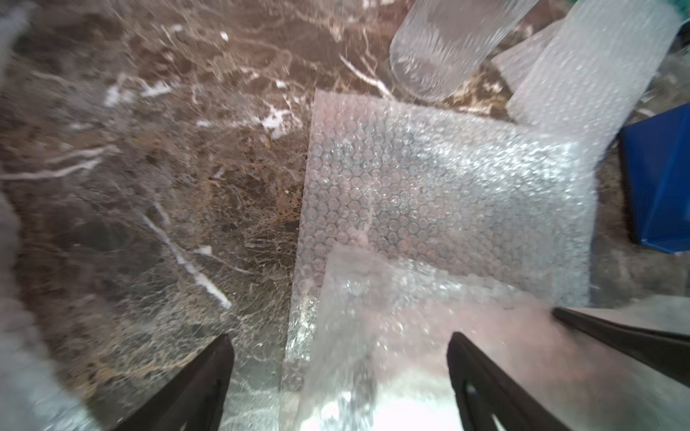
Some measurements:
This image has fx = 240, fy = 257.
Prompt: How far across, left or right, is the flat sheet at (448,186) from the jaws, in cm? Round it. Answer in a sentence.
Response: The left/right displacement of the flat sheet at (448,186) relative to the tool tip is 11 cm to the right.

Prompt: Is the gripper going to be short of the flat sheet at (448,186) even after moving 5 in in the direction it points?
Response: yes

